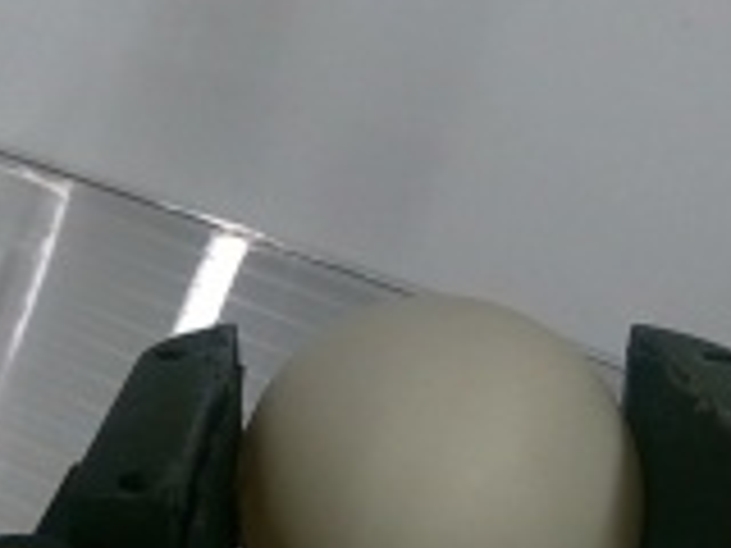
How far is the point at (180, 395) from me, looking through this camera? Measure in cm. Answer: The camera is 8.8 centimetres from the point at (180, 395).
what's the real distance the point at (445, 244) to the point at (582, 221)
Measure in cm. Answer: Best guess: 4.3 centimetres.
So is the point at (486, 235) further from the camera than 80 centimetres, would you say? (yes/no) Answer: no
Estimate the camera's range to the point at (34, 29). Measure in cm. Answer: The point at (34, 29) sits about 35.4 centimetres away.
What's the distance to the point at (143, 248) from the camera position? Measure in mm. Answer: Looks like 340 millimetres.
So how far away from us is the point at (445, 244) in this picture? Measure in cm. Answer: About 31.9 centimetres from the camera.
